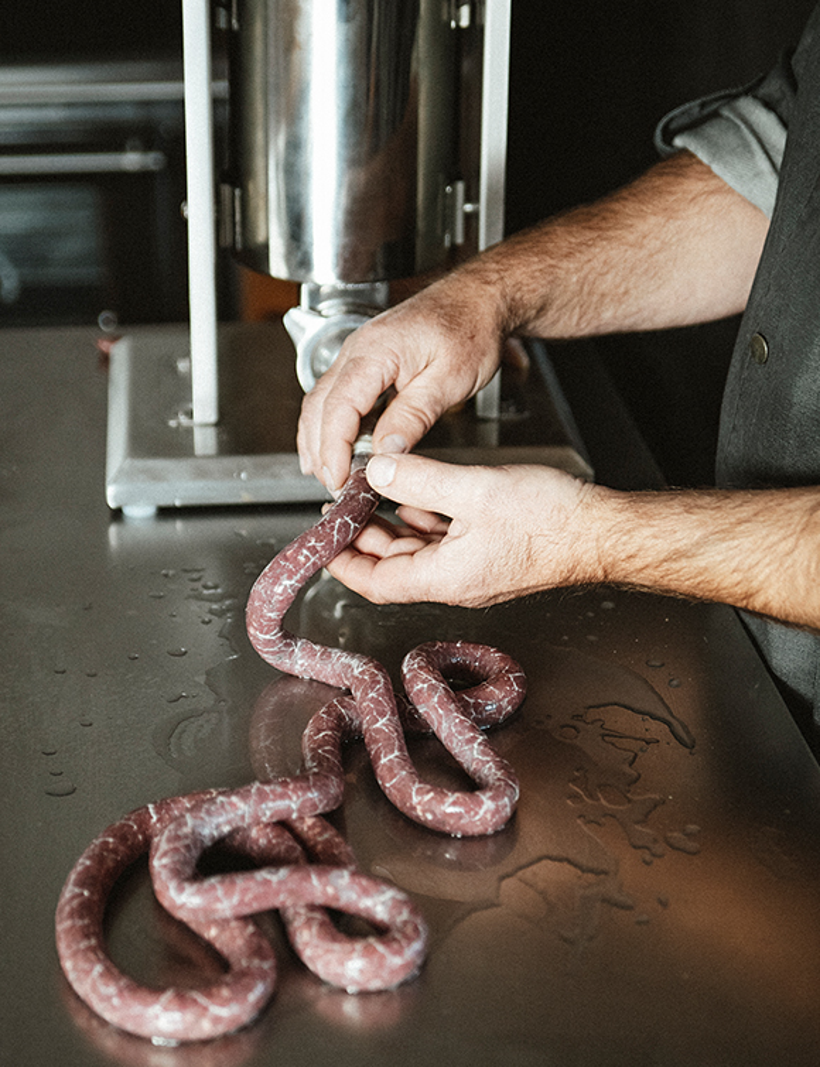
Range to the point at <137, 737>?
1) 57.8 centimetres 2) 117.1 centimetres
2

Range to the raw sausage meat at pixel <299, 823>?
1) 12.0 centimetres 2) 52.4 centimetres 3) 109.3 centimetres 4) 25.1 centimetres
3

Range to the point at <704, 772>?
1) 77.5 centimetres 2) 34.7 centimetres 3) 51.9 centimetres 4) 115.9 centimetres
4

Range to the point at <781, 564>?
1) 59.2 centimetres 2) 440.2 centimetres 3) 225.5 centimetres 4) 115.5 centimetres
4

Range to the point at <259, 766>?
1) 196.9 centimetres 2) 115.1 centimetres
2

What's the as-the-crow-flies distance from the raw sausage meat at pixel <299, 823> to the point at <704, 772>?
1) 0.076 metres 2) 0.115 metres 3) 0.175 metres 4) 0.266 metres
4

